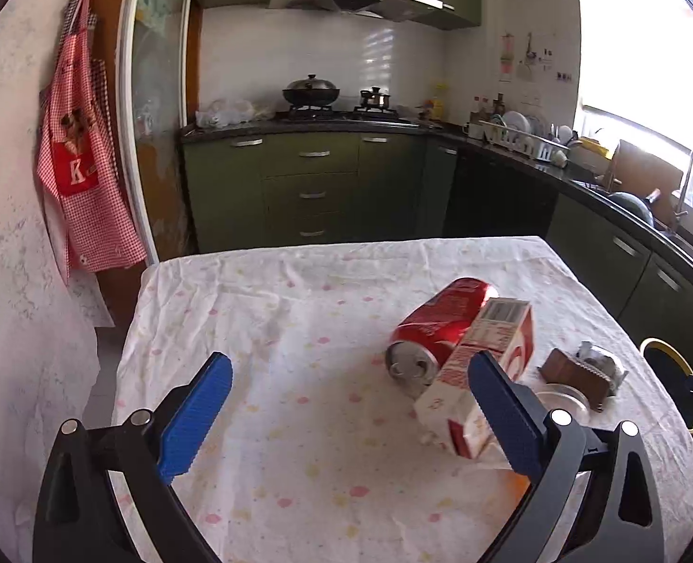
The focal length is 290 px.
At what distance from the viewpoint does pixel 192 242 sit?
135.9 centimetres

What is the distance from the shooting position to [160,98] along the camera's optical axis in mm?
795

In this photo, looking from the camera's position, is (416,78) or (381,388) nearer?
(381,388)

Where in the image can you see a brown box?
(574,380)

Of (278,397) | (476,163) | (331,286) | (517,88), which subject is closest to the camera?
(278,397)

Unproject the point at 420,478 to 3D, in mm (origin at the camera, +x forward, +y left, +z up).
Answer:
(162, -51, -136)

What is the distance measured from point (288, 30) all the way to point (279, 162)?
3.195ft

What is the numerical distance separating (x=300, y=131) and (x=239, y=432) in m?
1.353

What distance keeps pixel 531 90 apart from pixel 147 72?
1.875 m

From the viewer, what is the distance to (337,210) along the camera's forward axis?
5.032ft

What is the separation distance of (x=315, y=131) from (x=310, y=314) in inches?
48.80

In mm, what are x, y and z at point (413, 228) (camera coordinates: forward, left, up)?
(1761, -419, 327)

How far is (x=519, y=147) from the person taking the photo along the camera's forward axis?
1119 mm

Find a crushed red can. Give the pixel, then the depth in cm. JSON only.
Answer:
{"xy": [439, 328], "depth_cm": 20.7}

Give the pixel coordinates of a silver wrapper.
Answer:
(602, 361)

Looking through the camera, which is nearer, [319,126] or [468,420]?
[468,420]

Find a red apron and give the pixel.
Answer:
[84, 167]

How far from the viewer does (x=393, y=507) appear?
5.71 inches

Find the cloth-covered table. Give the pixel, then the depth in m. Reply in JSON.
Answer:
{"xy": [301, 437], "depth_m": 0.186}

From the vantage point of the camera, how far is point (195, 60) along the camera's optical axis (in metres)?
1.163

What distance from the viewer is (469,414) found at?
140 millimetres

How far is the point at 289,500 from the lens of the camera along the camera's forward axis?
0.479ft
